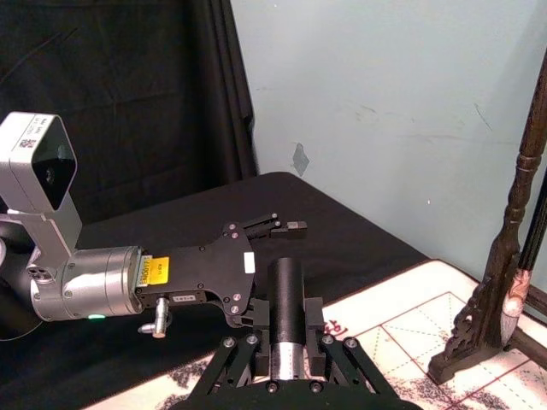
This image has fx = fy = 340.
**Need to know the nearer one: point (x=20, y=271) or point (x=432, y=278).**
point (x=20, y=271)

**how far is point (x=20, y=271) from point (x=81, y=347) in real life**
16.9 cm

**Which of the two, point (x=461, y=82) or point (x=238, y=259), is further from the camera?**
point (x=461, y=82)

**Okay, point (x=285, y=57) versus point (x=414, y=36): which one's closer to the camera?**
point (x=414, y=36)

